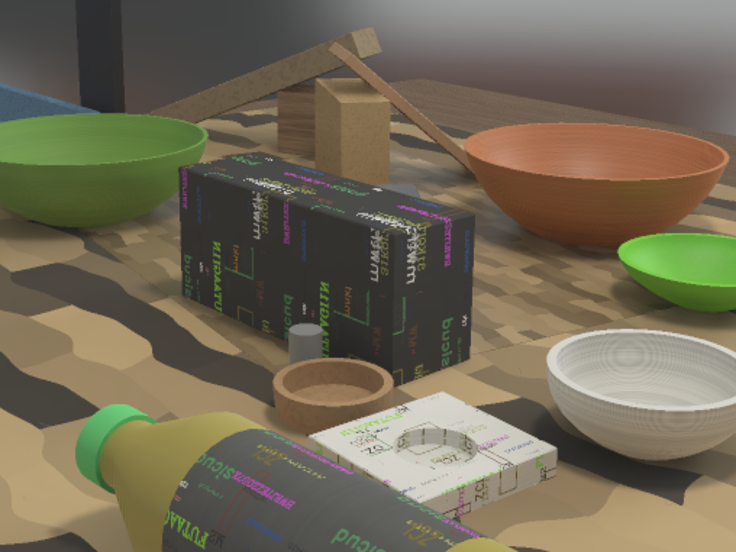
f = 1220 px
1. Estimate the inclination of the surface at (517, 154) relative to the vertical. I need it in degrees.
29 degrees
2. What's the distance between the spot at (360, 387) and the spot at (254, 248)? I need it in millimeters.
108 millimetres
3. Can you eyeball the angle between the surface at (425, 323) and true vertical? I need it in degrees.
0 degrees
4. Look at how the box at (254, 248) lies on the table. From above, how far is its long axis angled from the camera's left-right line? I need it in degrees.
47 degrees
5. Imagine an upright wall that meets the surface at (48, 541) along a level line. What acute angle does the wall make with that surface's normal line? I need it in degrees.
0 degrees
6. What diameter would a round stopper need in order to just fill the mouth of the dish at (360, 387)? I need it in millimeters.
45 millimetres
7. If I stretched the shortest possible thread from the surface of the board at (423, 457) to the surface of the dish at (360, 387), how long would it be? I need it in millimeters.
6 millimetres
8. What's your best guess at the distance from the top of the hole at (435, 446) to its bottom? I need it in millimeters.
7 millimetres
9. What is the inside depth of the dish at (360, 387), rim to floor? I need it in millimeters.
11 millimetres
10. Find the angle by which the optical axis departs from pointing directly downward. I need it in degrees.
71 degrees
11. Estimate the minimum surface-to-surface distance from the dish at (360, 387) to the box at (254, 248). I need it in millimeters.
10 millimetres
